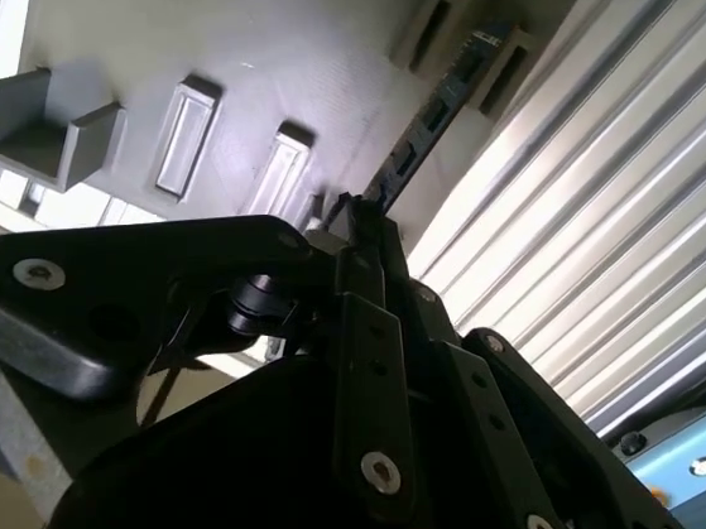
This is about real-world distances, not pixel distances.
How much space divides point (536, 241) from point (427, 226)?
0.203 ft

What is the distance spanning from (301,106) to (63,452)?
0.193 metres

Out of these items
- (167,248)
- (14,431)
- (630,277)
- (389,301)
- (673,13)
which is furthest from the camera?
(630,277)

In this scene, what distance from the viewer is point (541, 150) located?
0.244 metres

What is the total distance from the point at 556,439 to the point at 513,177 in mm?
181

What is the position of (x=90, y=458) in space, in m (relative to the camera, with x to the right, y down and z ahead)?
(-0.032, 0.024, 0.061)

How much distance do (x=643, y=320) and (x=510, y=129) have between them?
14.6 cm

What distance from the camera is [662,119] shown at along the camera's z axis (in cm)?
23.5

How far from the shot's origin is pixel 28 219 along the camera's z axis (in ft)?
0.881

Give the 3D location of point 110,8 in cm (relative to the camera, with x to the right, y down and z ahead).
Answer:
(-10.4, -11.0, 20.9)

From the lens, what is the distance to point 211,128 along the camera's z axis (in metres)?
0.232

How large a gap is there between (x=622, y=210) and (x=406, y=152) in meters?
0.159

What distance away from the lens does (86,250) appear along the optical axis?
7.9cm

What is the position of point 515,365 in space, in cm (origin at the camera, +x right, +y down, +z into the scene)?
(3.5, 2.2, 10.8)

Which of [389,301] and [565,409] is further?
[389,301]

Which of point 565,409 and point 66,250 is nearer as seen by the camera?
point 66,250

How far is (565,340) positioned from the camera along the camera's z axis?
11.89 inches

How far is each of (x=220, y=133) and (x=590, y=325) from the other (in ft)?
0.766

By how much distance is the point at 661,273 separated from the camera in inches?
10.93

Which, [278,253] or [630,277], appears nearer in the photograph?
[278,253]

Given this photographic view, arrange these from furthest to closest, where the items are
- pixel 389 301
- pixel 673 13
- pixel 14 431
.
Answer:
pixel 673 13
pixel 389 301
pixel 14 431

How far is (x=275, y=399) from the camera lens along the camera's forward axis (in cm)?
7.8

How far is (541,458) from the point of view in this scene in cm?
9.4
